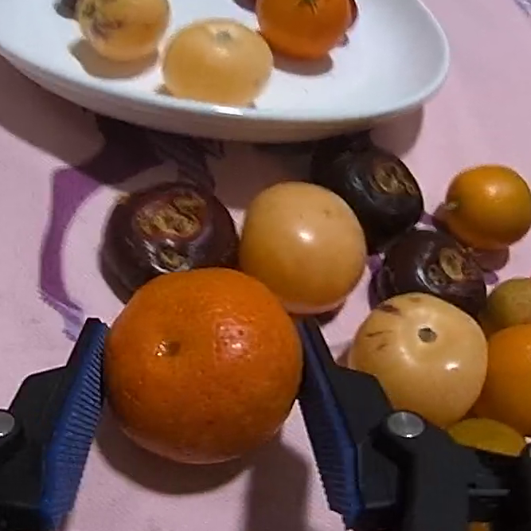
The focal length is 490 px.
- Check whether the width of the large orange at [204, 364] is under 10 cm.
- yes
